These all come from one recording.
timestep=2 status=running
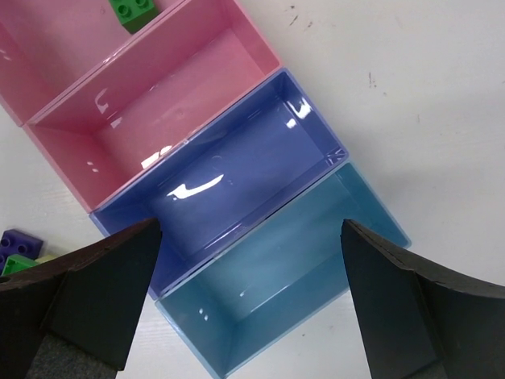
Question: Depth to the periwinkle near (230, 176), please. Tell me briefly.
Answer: Somewhere near 28 cm.

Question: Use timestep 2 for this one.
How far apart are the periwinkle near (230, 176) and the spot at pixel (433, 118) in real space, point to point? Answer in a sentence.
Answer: It's about 19 cm.

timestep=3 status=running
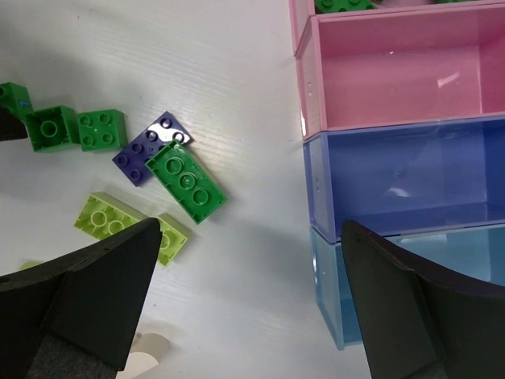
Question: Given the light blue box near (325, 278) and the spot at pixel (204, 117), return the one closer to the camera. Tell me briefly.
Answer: Closer: the light blue box near (325, 278)

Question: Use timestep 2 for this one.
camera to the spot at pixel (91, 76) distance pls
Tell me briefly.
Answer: Close to 22 cm.

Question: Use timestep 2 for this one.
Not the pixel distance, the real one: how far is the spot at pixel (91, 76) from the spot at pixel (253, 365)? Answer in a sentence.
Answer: The distance is about 28 cm.

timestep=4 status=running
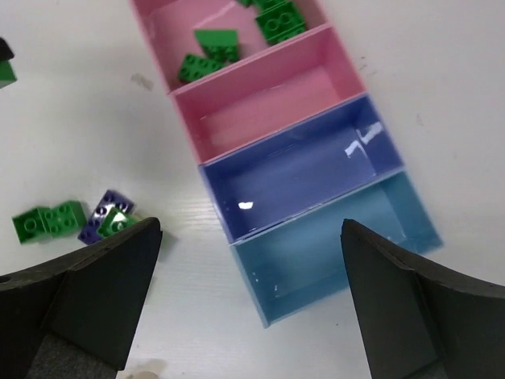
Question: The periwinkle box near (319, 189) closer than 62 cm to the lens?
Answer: yes

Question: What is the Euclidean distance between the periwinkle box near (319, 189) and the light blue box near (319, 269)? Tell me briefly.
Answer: 9 cm

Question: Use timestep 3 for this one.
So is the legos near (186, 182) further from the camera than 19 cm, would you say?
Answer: yes

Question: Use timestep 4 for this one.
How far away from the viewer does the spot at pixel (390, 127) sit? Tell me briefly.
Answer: Somewhere near 35 cm.

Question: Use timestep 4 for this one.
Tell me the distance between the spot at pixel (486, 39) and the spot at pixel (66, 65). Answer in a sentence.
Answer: The distance is about 49 cm.

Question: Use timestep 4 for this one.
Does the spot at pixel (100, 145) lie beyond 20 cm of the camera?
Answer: yes

